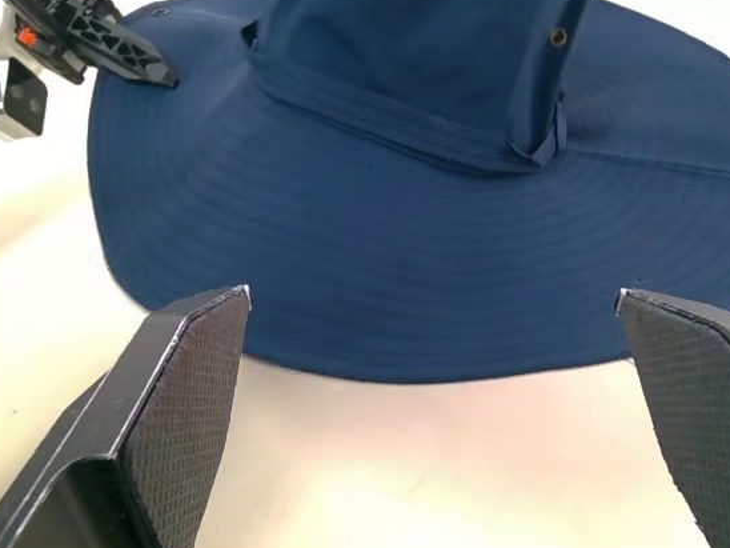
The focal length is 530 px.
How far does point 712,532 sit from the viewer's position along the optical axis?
0.249 ft

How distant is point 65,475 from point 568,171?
0.657 ft

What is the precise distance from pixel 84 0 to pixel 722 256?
328 millimetres

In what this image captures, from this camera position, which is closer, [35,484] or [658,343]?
[35,484]

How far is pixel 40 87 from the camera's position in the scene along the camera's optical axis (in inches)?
11.25

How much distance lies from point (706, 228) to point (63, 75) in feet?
1.048

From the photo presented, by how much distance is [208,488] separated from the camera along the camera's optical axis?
0.079 metres

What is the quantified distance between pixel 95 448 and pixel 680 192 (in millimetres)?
216

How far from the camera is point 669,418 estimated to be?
3.44 inches

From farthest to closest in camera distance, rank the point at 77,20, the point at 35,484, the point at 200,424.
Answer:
1. the point at 77,20
2. the point at 200,424
3. the point at 35,484

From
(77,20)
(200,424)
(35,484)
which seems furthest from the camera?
(77,20)

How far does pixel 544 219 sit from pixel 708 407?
12.5 centimetres

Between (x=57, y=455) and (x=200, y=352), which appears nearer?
(x=57, y=455)

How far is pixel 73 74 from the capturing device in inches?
11.19

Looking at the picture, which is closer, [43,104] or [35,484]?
[35,484]

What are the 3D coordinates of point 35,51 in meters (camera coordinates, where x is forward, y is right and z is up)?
(0.275, -0.177, 0.119)

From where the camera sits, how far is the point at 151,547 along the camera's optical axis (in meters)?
0.065

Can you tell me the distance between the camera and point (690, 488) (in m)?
0.081

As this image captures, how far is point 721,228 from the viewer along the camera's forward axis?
7.52 inches

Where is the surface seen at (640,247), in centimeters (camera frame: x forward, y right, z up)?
(18.7, 9.8, 1.0)

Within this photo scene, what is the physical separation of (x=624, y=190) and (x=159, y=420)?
19.4 cm

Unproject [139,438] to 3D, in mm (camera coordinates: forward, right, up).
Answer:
(61, -27, -19)

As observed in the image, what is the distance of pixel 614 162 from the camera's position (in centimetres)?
21.2
